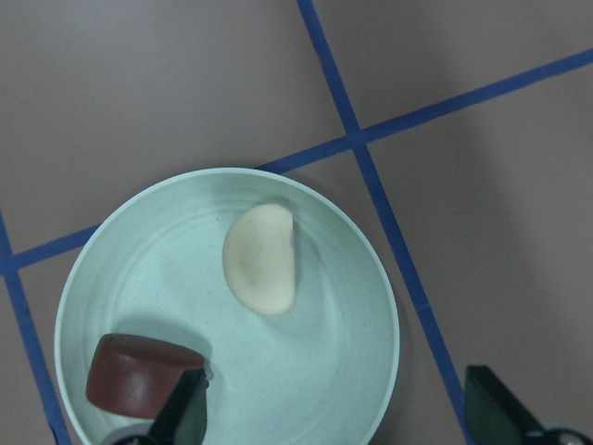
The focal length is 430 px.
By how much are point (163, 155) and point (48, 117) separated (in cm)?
8.1

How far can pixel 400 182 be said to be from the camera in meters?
0.282

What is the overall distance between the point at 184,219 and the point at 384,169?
0.133 metres

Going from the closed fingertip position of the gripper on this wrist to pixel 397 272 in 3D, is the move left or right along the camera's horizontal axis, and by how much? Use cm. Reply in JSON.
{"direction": "right", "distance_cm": 5.1}

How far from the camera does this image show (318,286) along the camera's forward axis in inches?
10.78

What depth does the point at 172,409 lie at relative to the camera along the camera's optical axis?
119 millimetres

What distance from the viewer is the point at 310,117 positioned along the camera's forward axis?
0.285m

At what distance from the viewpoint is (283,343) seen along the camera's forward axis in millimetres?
271

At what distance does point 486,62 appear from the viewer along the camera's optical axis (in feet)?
0.950

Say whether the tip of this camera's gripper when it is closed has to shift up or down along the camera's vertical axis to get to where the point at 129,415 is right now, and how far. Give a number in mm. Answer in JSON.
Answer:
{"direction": "down", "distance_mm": 46}

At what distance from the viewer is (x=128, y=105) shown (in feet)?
0.931

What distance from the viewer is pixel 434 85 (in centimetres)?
28.8

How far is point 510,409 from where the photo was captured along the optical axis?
0.116 meters

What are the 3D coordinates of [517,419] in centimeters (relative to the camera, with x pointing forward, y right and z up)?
(11.2, 5.7, -5.2)

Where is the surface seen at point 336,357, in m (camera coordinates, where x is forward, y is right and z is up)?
(0.270, 0.023, -0.085)

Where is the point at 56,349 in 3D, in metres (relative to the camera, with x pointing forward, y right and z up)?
(0.245, -0.139, -0.073)

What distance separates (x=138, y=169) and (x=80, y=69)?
0.258 ft

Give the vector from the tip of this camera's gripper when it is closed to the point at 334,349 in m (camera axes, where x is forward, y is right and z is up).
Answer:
(0.110, 0.009, -0.022)

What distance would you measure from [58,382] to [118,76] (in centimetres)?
19.4

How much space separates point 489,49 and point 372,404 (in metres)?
0.243

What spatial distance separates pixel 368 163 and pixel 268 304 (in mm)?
112

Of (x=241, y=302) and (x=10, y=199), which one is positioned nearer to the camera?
(x=241, y=302)

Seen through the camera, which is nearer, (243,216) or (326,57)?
(243,216)

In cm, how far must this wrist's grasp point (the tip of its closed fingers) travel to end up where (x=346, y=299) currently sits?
11.2
